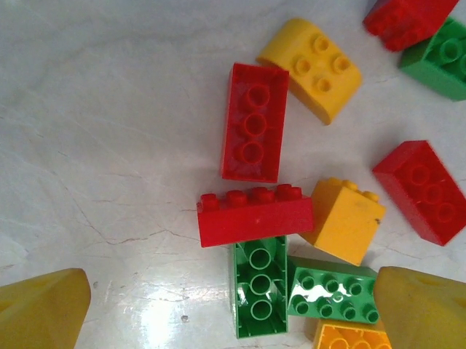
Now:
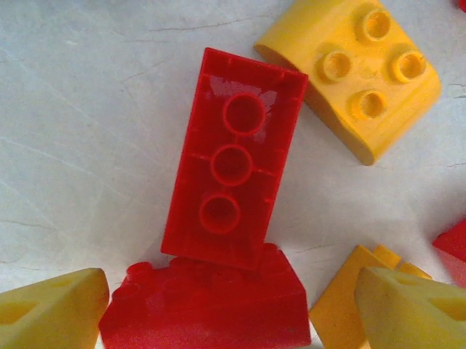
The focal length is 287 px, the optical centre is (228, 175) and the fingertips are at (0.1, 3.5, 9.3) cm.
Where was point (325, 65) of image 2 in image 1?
[297, 66]
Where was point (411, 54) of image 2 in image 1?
[342, 58]
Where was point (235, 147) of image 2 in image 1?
[256, 114]
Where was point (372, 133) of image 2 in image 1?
[327, 102]
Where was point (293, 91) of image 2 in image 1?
[282, 81]
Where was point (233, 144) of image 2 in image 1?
[255, 112]
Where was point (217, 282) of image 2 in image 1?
[256, 193]
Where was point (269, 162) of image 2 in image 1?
[274, 122]
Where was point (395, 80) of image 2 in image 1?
[335, 72]
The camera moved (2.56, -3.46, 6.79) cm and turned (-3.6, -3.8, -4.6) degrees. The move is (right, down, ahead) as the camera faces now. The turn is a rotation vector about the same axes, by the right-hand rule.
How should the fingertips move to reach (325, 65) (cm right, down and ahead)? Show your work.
Same point in image 1: (297, 66)
Lens distortion: small, but there's too little parallax to triangulate reliably
Estimated depth ~ 8.5 cm
Right of the camera = (x - centre x) * depth / focal length = (325 - 228) * 8.5 / 287 = 2.9 cm
Down from the camera = (y - centre y) * depth / focal length = (65 - 175) * 8.5 / 287 = -3.3 cm
Offset = (right, down, depth) - fingertips = (2.9, -3.3, 8.5) - (0.1, 3.5, 9.3) = (2.8, -6.8, -0.8) cm
Between the fingers? no
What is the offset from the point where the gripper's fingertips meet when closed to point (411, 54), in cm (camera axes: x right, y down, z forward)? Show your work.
Same point in image 1: (342, 58)
Lens distortion: small
Corrected for the turn = (342, 58) rotated by (3.6, 3.8, 4.6) degrees = (379, 43)
Parallax in x = 379 - 411 = -32 px
Pixels from centre = 379 - 228 = 151 px
Depth = (focal length * move right - pixels from centre * move ahead) / parallax = (287 * 2.56 - 151 * 6.79) / (-32) = (734.72 - 1025.29) / (-32) = -290.57 / (-32) = 9.1 cm
Right of the camera ~ 5.9 cm
Down from the camera ~ -3.9 cm
Offset = (right, down, depth) - fingertips = (5.9, -3.9, 9.1) - (0.1, 3.5, 9.3) = (5.8, -7.4, -0.2) cm
Between the fingers? no
